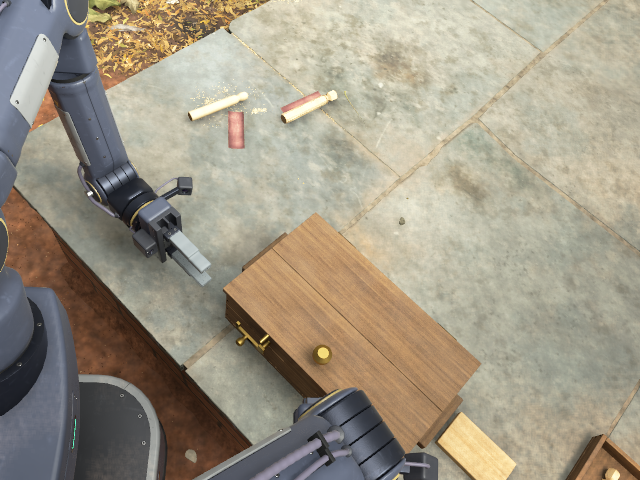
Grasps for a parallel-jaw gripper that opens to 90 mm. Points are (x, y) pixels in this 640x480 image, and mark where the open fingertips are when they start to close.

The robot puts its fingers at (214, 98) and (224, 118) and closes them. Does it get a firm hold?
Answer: Yes

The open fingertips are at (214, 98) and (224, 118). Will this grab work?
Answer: Yes

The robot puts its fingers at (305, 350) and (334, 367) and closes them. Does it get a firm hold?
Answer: Yes

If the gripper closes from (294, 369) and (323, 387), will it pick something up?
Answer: No

